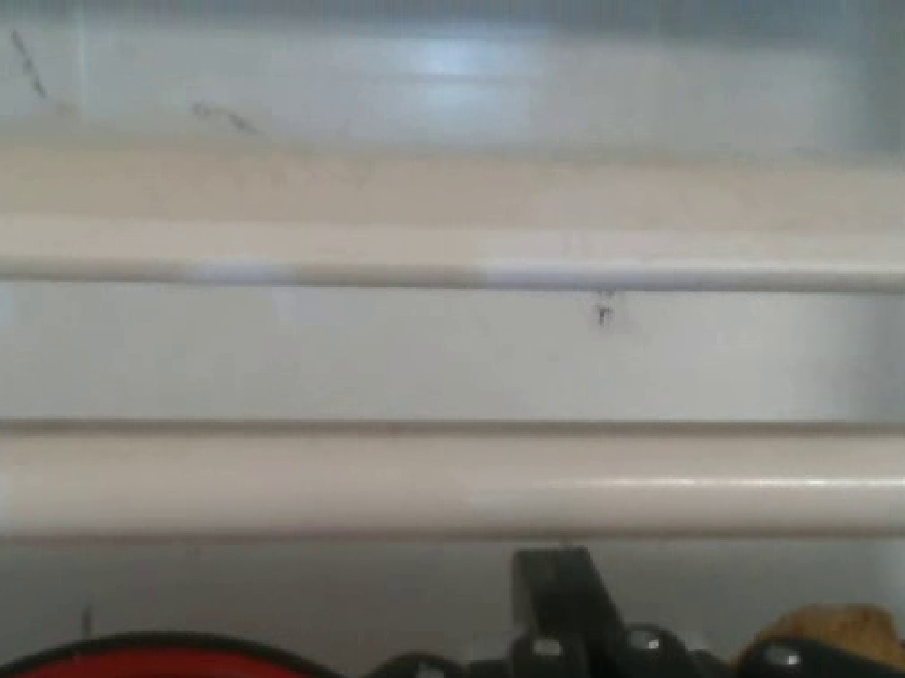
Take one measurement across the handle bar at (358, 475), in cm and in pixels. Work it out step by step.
True span ≈ 1.5 cm
Edge pixels: (358, 434), (358, 533)
Span in the image = 533 - 434 = 99 px
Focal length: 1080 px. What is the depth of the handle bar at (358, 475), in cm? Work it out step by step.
Depth = focal length × true span / span in the image = 1080 × 1.5 / 99 = 16.4 cm
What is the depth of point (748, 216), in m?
0.165
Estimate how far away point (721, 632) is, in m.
0.293
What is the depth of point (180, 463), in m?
0.165
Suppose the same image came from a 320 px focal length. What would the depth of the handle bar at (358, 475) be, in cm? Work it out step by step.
Depth = focal length × true span / span in the image = 320 × 1.5 / 99 = 4.8 cm
